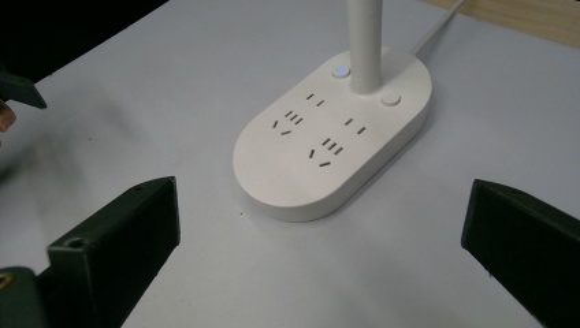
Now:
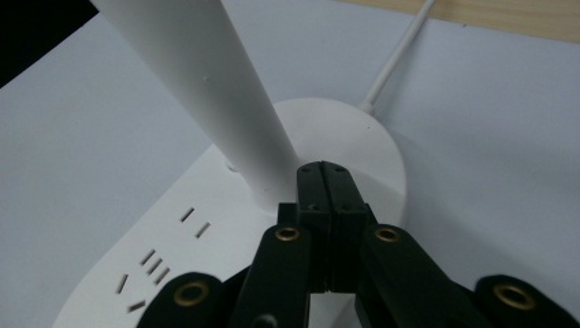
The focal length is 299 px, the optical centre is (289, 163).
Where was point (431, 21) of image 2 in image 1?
[458, 14]
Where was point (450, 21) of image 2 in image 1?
[471, 16]
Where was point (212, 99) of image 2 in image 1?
[367, 23]
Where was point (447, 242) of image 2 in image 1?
[447, 127]
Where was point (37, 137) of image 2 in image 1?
[170, 59]
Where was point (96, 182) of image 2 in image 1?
[225, 89]
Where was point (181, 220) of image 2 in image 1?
[306, 99]
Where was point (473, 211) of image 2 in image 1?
[464, 114]
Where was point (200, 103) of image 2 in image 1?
[361, 24]
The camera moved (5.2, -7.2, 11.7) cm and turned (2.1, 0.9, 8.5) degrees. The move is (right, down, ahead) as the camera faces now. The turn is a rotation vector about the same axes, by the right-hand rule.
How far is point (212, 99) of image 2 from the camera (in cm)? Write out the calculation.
Match in image 1: (367, 23)
Lens distortion: small
Corrected for the turn = (367, 23) rotated by (-2.1, -0.9, -8.5) degrees = (340, 27)
Parallax in x = 340 - 212 = 128 px
Pixels from centre = 340 - 289 = 51 px
Depth = (focal length * move right - pixels from centre * move ahead) / parallax = (299 * 5.2 - 51 * 11.7) / 128 = (1554.8 - 596.7) / 128 = 958.1 / 128 = 7.5 cm
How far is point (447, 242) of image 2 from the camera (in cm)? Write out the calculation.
Match in image 1: (447, 127)
Lens distortion: small
Corrected for the turn = (447, 127) rotated by (-2.1, -0.9, -8.5) degrees = (434, 116)
Parallax in y = 116 - 242 = -126 px
Pixels from centre = 116 - 163 = -47 px
Depth = (focal length * move down - pixels from centre * move ahead) / parallax = (299 * (-7.2) - (-47) * 11.7) / (-126) = (-2152.8 - (-549.9)) / (-126) = -1602.9 / (-126) = 12.7 cm
